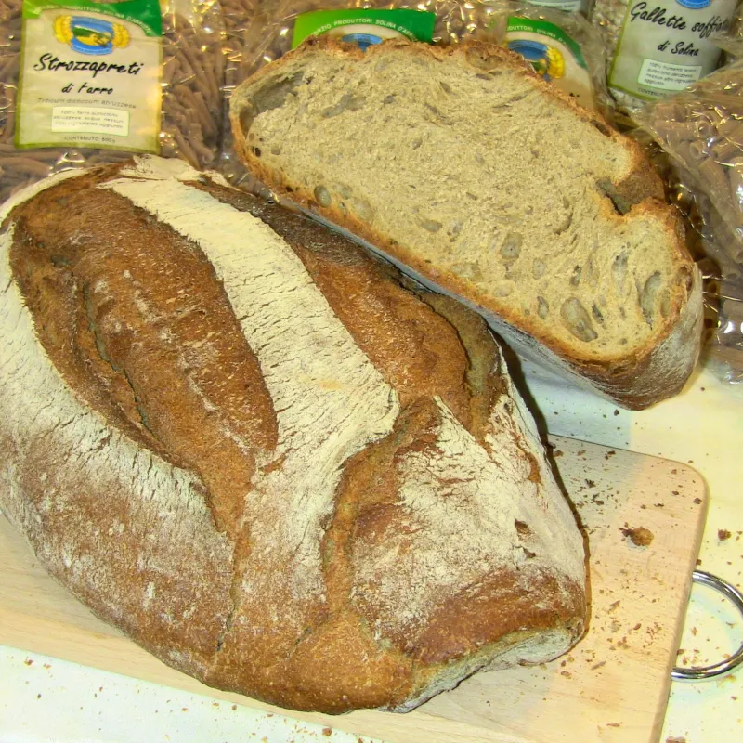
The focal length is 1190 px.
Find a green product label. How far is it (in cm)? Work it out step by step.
Location: (366, 25)
Endpoints: (295, 27), (433, 25)
Size in pixels = sqrt((433 - 295)**2 + (27 - 25)**2) = 138 px
Actual size ~ 8.6 cm
Depth = focal length * actual size / size in pixels = 1190 * 8.6 / 138 = 74.2 cm
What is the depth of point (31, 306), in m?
0.626
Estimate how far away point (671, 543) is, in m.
0.639
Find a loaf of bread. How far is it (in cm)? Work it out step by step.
Location: (488, 201)
Endpoints: (272, 63), (699, 334)
Size in pixels = sqrt((699 - 272)**2 + (334 - 63)**2) = 506 px
Actual size ~ 26.2 cm
Depth = focal length * actual size / size in pixels = 1190 * 26.2 / 506 = 61.6 cm
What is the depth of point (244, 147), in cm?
65.9
